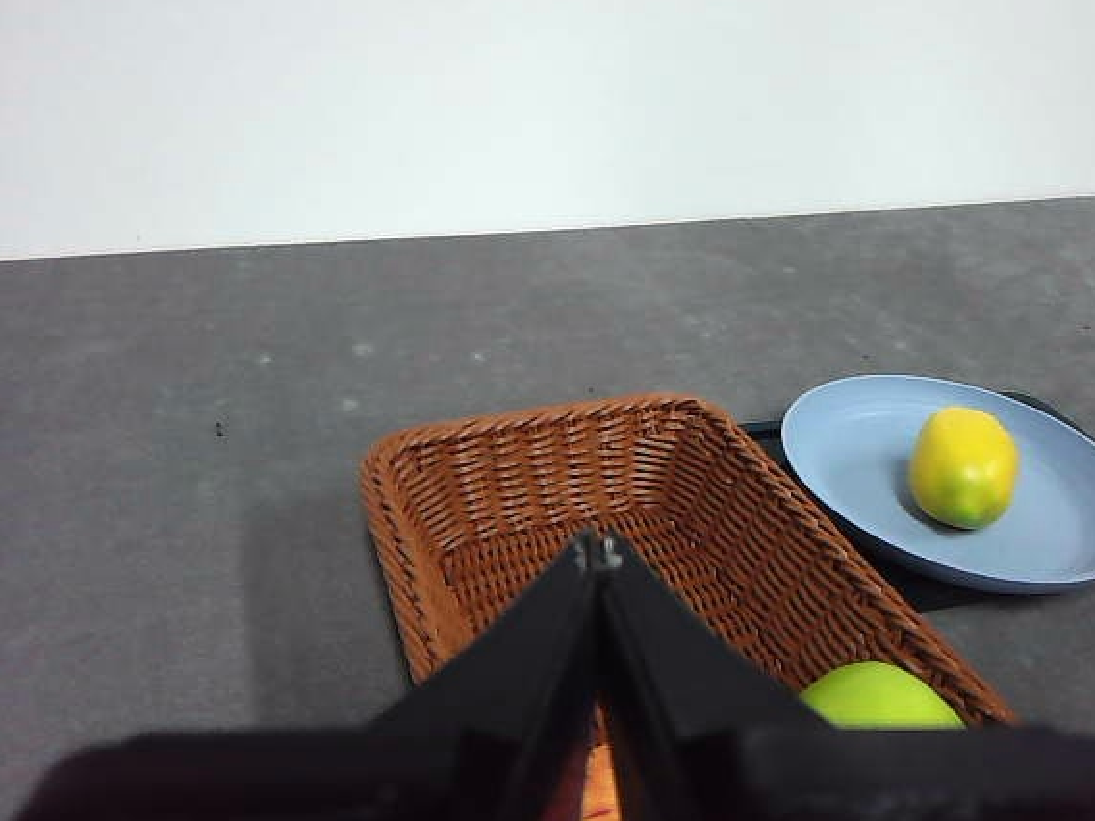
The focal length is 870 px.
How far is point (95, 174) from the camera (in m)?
0.677
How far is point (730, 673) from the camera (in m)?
0.088
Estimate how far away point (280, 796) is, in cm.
5.2
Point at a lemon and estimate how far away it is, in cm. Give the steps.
Location: (965, 458)
Edges: (950, 523), (978, 411)
Size in pixels = sqrt((978 - 950)^2 + (523 - 411)^2) = 115 px
Actual size ≈ 6.8 cm
Distance from the camera = focal length * actual size / size in pixels = 870 * 6.8 / 115 = 51.4 cm
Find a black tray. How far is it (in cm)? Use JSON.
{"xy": [953, 595], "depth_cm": 45.3}
